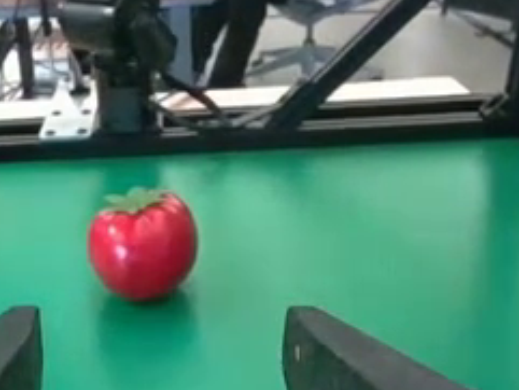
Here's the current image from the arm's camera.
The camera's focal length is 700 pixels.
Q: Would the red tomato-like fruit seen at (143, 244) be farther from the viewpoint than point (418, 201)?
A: No.
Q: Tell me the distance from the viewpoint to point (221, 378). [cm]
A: Close to 37.7 cm.
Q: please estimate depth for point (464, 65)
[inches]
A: Depth: 143.9 in.
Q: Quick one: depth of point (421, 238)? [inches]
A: Depth: 20.5 in.
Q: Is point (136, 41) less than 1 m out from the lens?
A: Yes.
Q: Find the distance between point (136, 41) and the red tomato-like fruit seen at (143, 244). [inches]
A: About 10.0 in apart.
